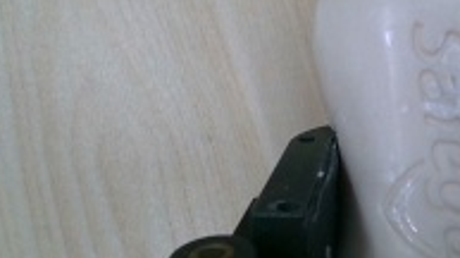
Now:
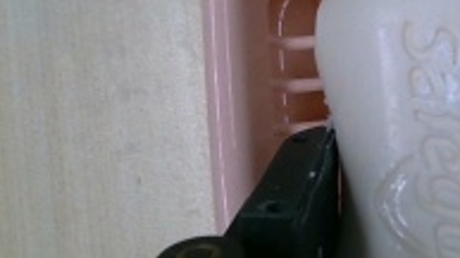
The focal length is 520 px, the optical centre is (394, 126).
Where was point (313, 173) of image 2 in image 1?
on the gripper
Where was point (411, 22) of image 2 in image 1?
moved
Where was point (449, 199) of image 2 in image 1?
moved
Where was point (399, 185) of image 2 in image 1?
moved
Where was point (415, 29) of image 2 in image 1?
moved
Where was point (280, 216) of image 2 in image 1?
on the gripper
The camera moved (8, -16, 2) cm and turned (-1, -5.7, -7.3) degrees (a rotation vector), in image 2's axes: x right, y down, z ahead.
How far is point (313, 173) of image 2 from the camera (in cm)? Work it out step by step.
Match in image 1: it moves with the camera, so can't triangulate
Estimated depth ~ 7.8 cm
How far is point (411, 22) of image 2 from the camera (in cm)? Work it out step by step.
Match in image 1: it moved, so can't triangulate
Estimated depth ~ 7.5 cm
